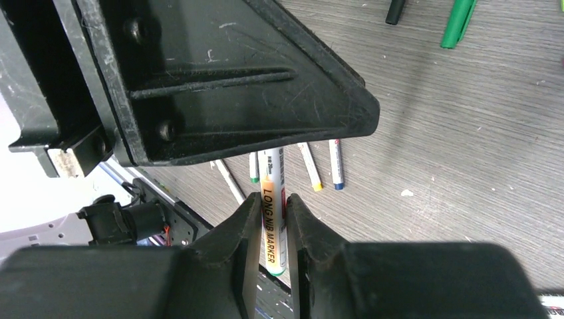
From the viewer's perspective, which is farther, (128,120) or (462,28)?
(462,28)

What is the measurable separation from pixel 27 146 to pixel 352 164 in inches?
10.76

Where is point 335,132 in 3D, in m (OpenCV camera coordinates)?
(0.020, -0.011, 0.101)

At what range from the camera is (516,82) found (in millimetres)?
215

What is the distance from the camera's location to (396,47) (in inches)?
10.30

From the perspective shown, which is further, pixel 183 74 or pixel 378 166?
pixel 378 166

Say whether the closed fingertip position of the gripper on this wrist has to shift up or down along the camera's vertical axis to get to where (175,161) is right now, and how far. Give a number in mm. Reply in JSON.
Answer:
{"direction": "up", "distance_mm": 18}

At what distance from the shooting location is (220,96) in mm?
92

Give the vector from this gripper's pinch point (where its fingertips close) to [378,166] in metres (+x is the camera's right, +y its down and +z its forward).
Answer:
(0.103, -0.015, 0.140)

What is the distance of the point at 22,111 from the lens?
70 millimetres

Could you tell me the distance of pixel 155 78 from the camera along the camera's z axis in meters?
0.083

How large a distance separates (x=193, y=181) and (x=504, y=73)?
16.54 inches

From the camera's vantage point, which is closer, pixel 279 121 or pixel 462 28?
pixel 279 121

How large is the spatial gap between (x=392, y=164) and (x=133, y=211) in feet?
1.397

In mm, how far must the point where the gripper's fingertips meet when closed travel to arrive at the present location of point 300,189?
203

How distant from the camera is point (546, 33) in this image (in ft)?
0.663

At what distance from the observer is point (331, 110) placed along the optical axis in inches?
3.85

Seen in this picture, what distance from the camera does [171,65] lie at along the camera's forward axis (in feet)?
0.280

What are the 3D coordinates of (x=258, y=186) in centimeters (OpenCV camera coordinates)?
(-2.7, 3.2, 39.0)

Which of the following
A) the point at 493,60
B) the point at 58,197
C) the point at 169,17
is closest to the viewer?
the point at 169,17

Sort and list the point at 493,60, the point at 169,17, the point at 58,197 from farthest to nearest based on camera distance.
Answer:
1. the point at 58,197
2. the point at 493,60
3. the point at 169,17

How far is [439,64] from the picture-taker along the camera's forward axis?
243mm

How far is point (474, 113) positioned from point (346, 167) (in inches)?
4.93

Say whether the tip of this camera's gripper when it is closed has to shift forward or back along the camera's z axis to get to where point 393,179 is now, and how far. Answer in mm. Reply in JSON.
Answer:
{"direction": "forward", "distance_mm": 133}

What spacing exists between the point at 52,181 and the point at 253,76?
77.5cm

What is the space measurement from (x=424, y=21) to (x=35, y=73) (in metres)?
0.274

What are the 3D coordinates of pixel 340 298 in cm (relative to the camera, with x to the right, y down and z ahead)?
(0.9, 1.9, 4.1)
